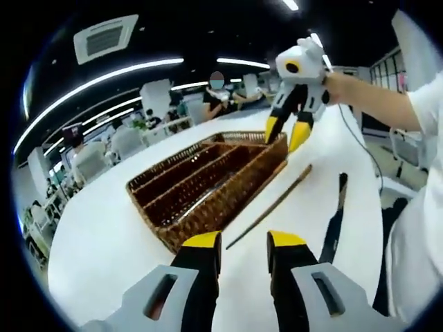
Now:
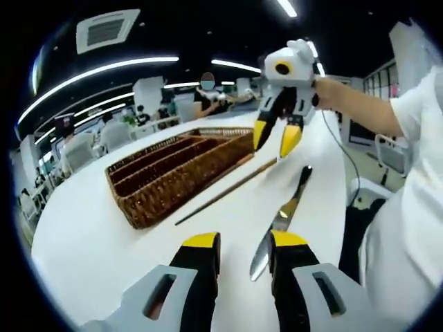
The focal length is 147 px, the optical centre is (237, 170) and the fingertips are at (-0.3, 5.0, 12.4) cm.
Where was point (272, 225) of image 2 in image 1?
[325, 239]
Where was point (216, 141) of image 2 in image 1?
[247, 149]
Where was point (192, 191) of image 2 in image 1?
[234, 208]
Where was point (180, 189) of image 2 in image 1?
[223, 208]
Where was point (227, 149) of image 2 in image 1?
[264, 158]
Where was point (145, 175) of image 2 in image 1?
[176, 193]
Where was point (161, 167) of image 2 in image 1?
[194, 182]
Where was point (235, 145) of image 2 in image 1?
[271, 153]
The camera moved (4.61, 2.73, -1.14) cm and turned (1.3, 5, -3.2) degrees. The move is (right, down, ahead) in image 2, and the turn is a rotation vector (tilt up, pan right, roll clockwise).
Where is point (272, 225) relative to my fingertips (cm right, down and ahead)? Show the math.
Same point in image 1: (325, 239)
Lens distortion: too large to triangulate
Depth ≈ 15.3 cm
Right of the camera ≈ 3.9 cm
Down from the camera ≈ 6.1 cm
Offset = (right, down, depth) - fingertips = (3.9, 6.1, 15.3) - (-0.3, 5.0, 12.4) = (4.2, 1.1, 2.9) cm
If I closed now, would that point be between the fingertips? no
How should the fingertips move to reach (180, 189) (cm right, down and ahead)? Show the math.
Same point in image 1: (223, 208)
Lens distortion: too large to triangulate
Depth ≈ 20.1 cm
Right of the camera ≈ -8.3 cm
Down from the camera ≈ 2.7 cm
Offset = (right, down, depth) - fingertips = (-8.3, 2.7, 20.1) - (-0.3, 5.0, 12.4) = (-8.0, -2.3, 7.7) cm
If I closed now, would that point be between the fingertips? no
